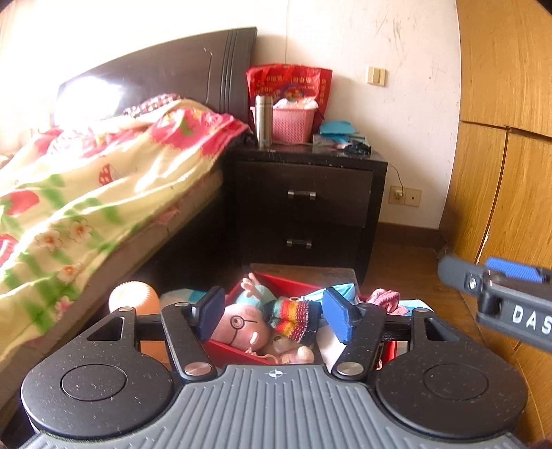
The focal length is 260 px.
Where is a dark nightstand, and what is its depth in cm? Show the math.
Location: (303, 204)
Edge pixels: (229, 194), (377, 218)
Size in pixels = √((377 − 229)² + (218 − 194)²) = 150 px
Physical size ≈ 51.5 cm
Distance = focal length × physical size / size in pixels = 260 × 51.5 / 150 = 89.3 cm
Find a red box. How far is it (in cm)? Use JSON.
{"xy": [223, 354], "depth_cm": 33.2}
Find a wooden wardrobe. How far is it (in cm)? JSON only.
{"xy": [497, 211], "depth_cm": 65.2}
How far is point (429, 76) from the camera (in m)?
0.870
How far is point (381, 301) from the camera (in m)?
0.355
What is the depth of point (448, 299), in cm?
85.4
